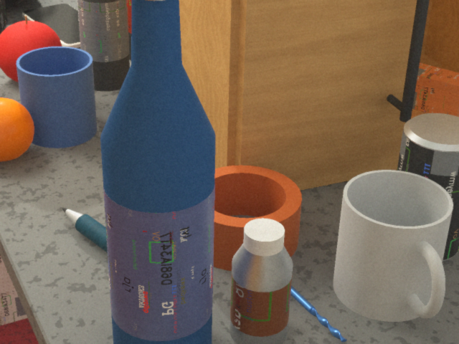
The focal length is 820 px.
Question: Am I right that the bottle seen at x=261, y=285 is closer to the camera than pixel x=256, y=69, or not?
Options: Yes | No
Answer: Yes

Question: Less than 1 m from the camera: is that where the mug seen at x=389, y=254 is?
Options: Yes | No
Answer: Yes

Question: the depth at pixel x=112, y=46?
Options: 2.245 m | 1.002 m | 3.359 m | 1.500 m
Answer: 1.002 m

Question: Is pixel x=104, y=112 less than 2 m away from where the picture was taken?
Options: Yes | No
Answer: Yes

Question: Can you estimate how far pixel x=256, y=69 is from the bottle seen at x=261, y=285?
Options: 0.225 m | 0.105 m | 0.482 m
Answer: 0.225 m

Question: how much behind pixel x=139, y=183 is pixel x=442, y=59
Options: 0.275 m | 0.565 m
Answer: 0.565 m

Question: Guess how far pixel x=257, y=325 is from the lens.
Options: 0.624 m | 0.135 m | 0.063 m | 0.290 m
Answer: 0.624 m

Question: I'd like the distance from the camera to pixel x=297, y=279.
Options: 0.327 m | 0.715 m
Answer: 0.715 m

